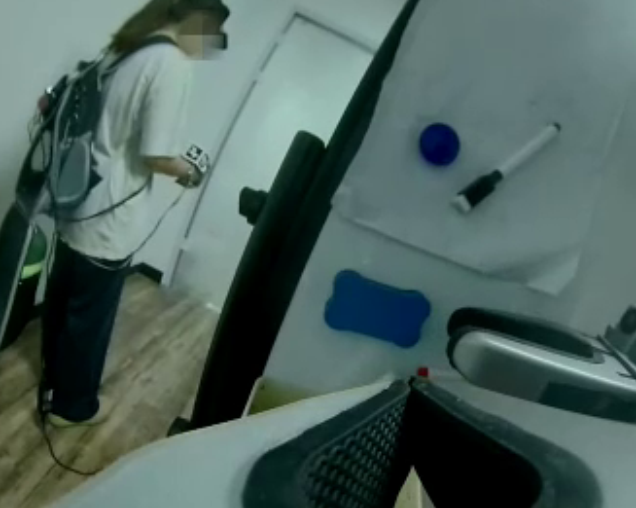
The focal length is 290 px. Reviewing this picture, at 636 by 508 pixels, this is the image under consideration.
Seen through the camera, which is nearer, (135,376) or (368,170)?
(368,170)

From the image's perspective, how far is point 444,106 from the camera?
17.7cm

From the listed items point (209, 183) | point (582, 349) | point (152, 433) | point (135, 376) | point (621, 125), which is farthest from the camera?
point (209, 183)

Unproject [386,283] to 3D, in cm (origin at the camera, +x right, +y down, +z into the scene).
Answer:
(4.7, 2.1, 20.1)

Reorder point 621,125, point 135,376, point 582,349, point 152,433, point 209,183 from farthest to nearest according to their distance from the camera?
point 209,183 → point 135,376 → point 152,433 → point 621,125 → point 582,349

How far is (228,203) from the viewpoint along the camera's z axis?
7.449 feet

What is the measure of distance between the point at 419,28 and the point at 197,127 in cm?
234.7

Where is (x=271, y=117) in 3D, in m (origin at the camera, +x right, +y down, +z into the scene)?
(-0.384, -1.017, 2.148)

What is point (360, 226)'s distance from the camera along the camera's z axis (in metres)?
0.196

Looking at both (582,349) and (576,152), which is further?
(576,152)

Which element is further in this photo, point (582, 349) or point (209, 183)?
point (209, 183)

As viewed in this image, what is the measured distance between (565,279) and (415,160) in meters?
0.162

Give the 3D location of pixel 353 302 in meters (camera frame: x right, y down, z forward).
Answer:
(0.023, 0.033, 0.196)

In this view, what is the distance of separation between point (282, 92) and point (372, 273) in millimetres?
2294

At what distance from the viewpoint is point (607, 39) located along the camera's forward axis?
142mm

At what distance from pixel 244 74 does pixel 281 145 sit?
24.56 inches

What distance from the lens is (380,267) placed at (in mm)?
200

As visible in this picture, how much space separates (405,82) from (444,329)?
183 millimetres

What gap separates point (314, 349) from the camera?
21.3cm

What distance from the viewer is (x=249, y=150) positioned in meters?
2.201

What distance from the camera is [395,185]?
7.38 inches

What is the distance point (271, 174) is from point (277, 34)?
1113mm

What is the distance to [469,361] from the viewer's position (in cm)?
12.9
